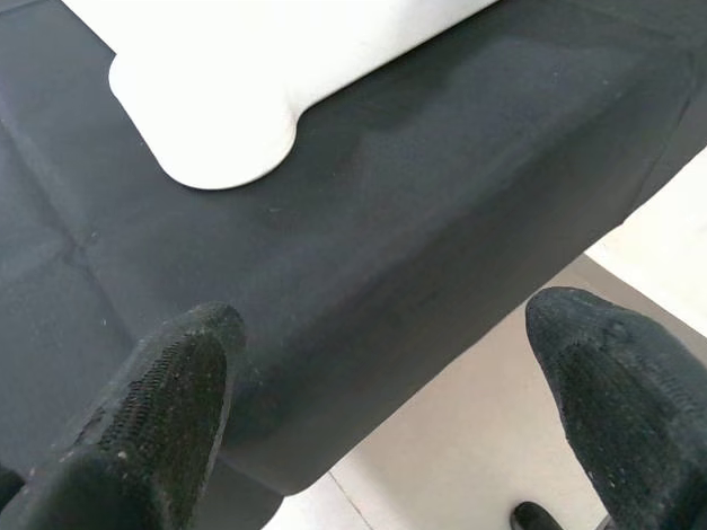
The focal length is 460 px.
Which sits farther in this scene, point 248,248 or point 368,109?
point 368,109

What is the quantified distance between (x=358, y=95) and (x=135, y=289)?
135mm

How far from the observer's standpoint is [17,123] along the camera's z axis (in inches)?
9.51

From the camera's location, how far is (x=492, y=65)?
231 mm

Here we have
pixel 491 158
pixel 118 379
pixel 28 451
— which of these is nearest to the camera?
pixel 118 379

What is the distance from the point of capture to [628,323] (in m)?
0.075

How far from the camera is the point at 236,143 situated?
7.43 inches

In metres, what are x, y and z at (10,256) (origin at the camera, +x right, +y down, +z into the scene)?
(-0.139, -0.003, 0.187)

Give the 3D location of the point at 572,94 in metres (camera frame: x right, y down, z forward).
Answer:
(0.103, -0.080, 0.214)

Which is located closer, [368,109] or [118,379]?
[118,379]

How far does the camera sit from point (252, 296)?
0.163m

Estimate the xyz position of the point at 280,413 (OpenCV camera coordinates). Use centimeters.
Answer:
(-2.4, 5.0, 15.4)

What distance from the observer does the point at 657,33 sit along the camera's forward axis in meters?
0.238

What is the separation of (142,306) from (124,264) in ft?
0.076

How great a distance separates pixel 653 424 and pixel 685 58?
0.812 ft

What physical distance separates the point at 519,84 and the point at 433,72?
0.042m

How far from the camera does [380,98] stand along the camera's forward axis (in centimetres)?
22.3

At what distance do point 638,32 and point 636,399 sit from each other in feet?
0.818

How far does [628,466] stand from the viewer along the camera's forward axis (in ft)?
0.224

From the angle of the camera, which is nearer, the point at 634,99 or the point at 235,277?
the point at 235,277

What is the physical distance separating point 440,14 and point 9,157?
224mm

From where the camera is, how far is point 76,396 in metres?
0.149

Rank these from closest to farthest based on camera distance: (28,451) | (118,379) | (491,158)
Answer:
(118,379) < (28,451) < (491,158)
